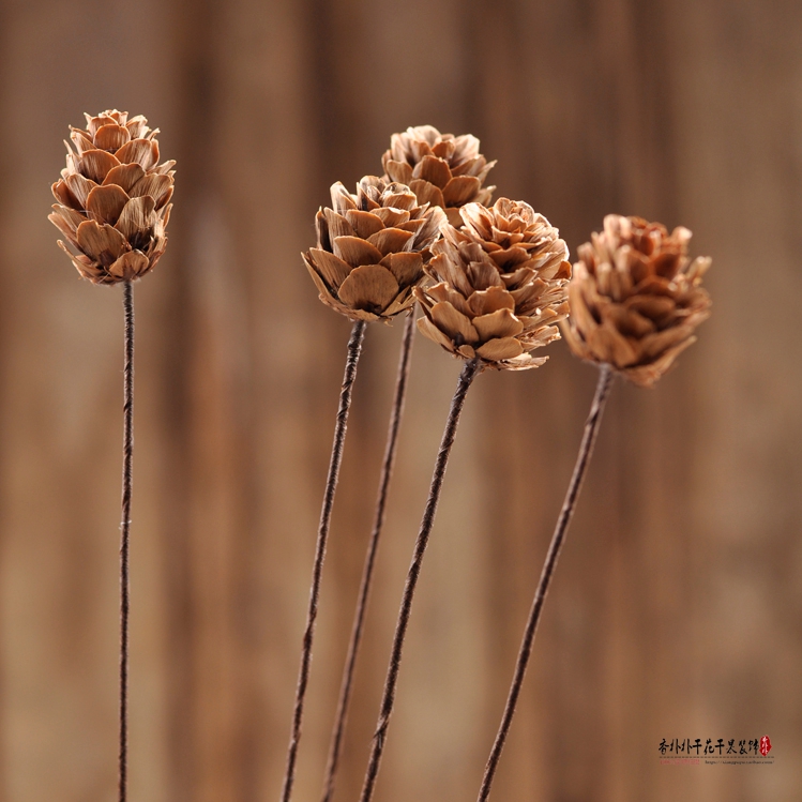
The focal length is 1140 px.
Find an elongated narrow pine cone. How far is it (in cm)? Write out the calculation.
Location: (114, 199)
Opposite edges: (111, 283), (116, 109)
Span in pixels = sqrt((116 - 111)^2 + (283 - 109)^2) = 174 px
Physical span ≈ 3.0 cm
Depth = focal length * physical span / span in pixels = 1140 * 3.0 / 174 = 19.7 cm
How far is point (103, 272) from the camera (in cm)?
19.8
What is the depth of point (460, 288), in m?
0.18
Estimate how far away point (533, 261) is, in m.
0.19
